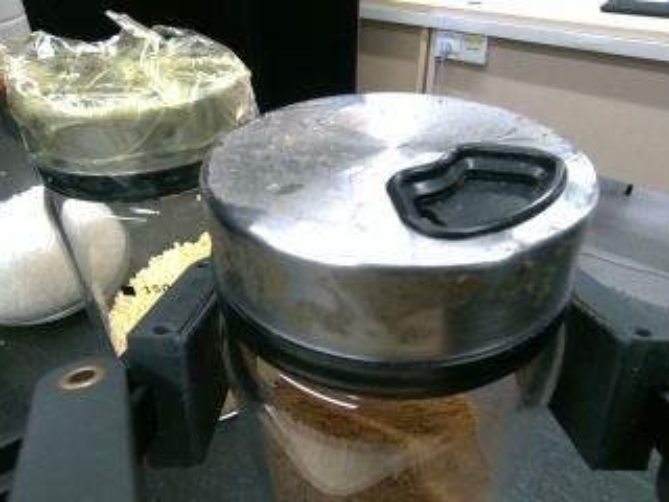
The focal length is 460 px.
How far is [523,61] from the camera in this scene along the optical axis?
1.358 m

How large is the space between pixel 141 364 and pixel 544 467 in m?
0.128

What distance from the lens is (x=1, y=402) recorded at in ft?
0.524

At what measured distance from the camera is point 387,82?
1668 mm

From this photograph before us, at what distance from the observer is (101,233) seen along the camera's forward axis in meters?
0.107

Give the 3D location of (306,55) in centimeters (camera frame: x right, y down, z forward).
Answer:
(-7.9, -54.7, 126.9)

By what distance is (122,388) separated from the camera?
0.205 feet

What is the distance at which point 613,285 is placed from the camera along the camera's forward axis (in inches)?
58.26

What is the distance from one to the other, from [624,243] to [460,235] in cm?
191.1

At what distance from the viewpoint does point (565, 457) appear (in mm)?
142

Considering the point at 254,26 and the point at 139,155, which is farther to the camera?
the point at 254,26

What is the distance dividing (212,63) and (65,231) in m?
0.054

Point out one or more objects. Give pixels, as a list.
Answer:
- steel-lidded jar (387,283)

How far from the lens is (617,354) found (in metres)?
0.069

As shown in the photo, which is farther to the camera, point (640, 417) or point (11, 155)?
point (11, 155)

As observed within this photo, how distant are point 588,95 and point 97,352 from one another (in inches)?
58.00

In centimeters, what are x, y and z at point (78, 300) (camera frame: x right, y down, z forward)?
(-10.7, 2.0, 18.9)

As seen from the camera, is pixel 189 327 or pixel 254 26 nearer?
pixel 189 327
